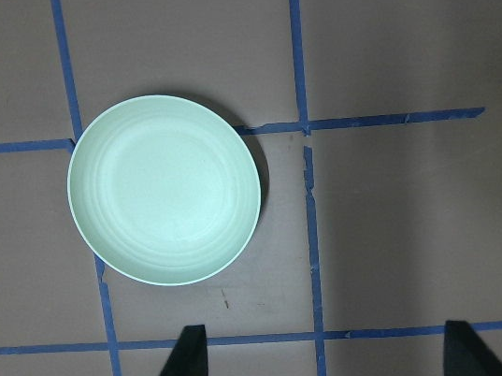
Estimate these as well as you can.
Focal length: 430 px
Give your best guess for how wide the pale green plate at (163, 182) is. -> 19.8 centimeters
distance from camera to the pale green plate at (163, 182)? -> 46.6 centimeters
